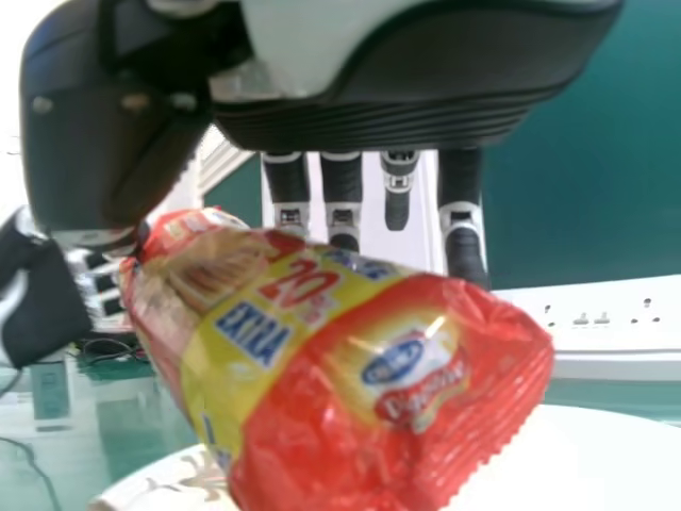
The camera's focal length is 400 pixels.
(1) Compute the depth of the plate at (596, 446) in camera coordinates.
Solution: 18.2 centimeters
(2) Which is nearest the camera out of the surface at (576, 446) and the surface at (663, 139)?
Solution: the surface at (576, 446)
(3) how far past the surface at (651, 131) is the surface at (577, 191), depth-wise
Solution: 7.7 centimeters
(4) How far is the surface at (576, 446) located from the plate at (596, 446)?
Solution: 1.1 centimeters
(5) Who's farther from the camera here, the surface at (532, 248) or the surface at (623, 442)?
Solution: the surface at (532, 248)
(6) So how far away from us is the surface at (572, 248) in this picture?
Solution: 46.8 centimeters
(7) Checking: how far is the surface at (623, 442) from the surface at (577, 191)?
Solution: 36.8 centimeters
